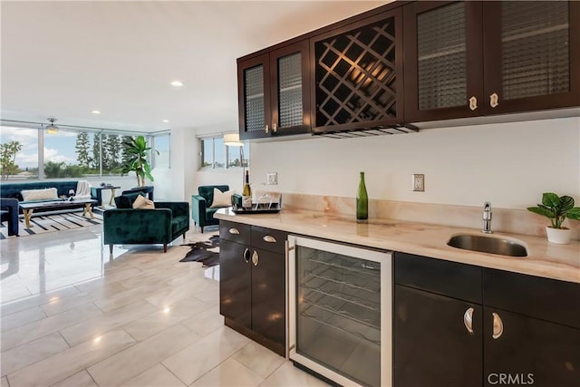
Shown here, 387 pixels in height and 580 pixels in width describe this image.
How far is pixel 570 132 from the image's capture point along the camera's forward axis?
1.53m

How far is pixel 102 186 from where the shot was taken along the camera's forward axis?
870 centimetres

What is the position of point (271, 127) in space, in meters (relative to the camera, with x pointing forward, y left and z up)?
(2.33, 0.15, 0.52)

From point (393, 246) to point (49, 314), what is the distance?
9.78 feet

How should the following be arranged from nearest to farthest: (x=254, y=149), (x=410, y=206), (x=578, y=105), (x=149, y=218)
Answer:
(x=578, y=105), (x=410, y=206), (x=254, y=149), (x=149, y=218)

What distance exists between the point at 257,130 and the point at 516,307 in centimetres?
197

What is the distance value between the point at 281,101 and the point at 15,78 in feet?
12.9

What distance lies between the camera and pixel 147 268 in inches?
149

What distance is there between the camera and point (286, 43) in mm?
2188

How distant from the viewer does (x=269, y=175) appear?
285cm

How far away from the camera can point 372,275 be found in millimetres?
1655

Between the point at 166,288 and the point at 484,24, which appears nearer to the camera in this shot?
the point at 484,24

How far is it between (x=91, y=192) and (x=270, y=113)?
7942 mm

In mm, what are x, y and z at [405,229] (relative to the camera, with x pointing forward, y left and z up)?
(1787, -697, -219)

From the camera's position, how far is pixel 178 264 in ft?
12.9

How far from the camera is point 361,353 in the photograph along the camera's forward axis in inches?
68.2

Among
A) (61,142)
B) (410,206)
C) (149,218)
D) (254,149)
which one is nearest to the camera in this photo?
(410,206)

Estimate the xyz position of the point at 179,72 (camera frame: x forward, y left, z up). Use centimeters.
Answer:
(362, 134, 147)

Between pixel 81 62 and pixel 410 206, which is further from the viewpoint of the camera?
pixel 81 62

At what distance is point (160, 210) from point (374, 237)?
369cm

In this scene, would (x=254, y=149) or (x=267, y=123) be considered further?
(x=254, y=149)

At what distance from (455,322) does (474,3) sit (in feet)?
5.05

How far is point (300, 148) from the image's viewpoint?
2635mm
